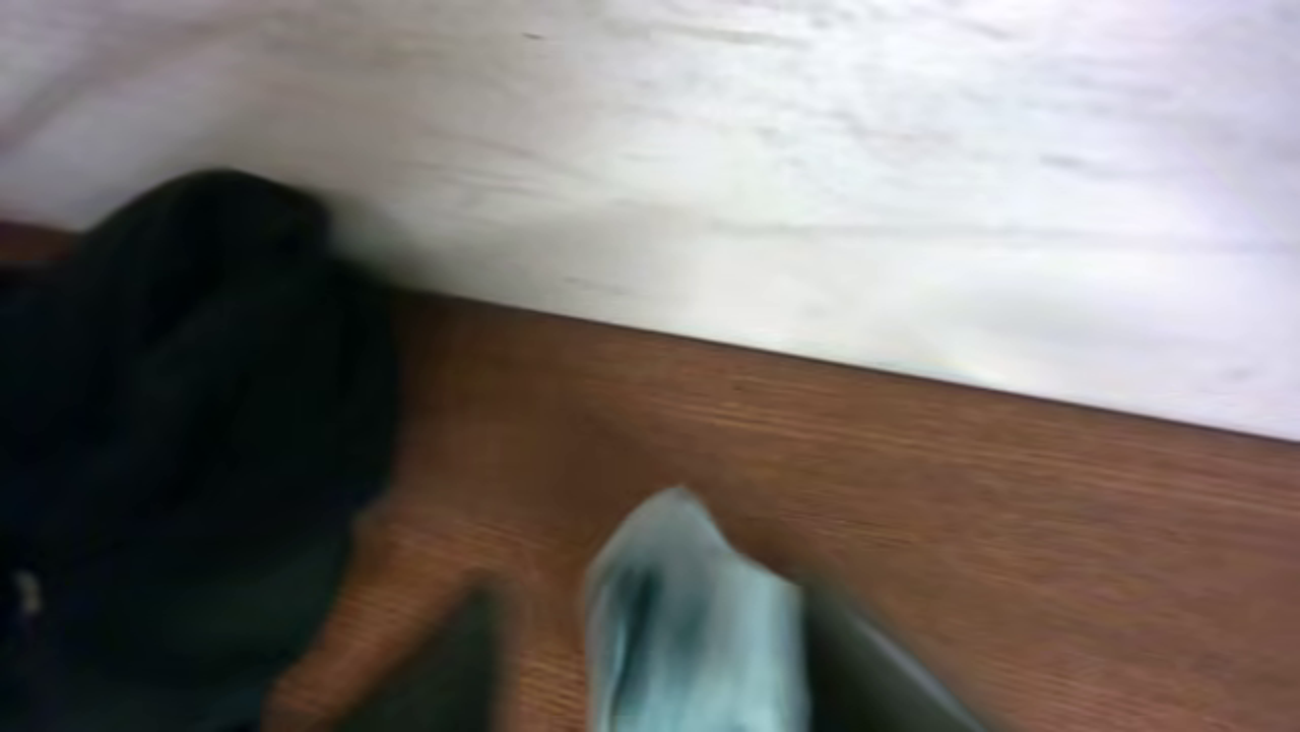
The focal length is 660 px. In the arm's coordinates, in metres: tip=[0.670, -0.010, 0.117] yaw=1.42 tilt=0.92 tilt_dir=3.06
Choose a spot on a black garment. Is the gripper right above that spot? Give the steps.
Black garment: pixel (200, 364)
Spot straight below the gripper: (677, 645)
Gap right in the image ≈ -0.139 m
Gap up in the image ≈ 0.075 m
Image right, in the arm's axes = (cos(yaw), sin(yaw)) = (cos(1.42), sin(1.42)) = (0.150, 0.989)
Image up, in the arm's axes = (-sin(yaw), cos(yaw)) = (-0.989, 0.150)
Move = gap right × image right + gap up × image up = -0.139 × (0.150, 0.989) + 0.075 × (-0.989, 0.150) = (-0.095, -0.126) m
Target = tip + move = (0.670, -0.010) + (-0.095, -0.126) = (0.575, -0.136) m
Length of the move = √((-0.095)² + (-0.126)²) = 0.158 m
Lined up (within 0.02 m)? 0.158 ≥ 0.02, so no
